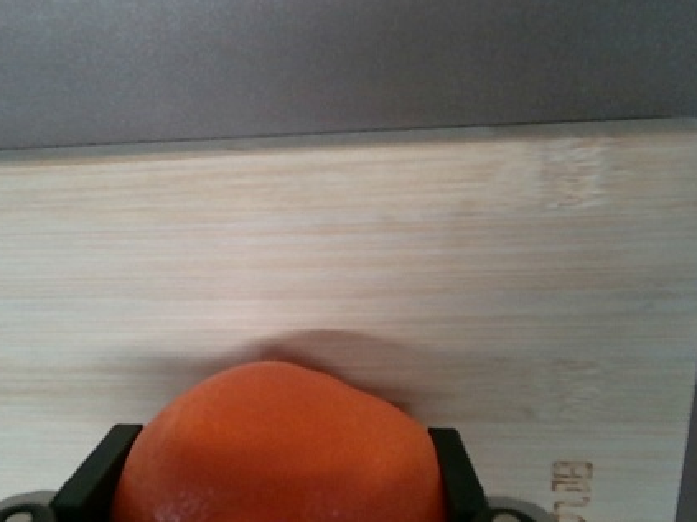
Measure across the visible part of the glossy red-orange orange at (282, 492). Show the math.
Real size ≈ 6.3 cm
Opposite edges: (117, 492), (442, 492)
Apparent size = 442 − 117 = 325 px
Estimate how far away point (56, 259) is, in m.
0.159
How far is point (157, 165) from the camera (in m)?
0.147
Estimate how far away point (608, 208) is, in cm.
13.8
